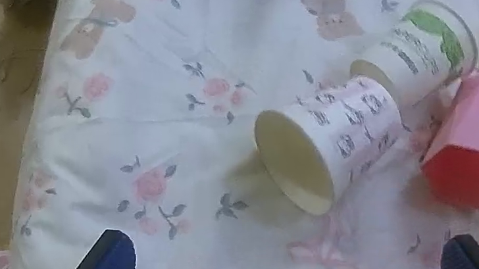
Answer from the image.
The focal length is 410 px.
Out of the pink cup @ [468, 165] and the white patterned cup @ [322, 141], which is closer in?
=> The white patterned cup is nearer.
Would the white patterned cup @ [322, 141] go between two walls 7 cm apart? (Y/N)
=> Y
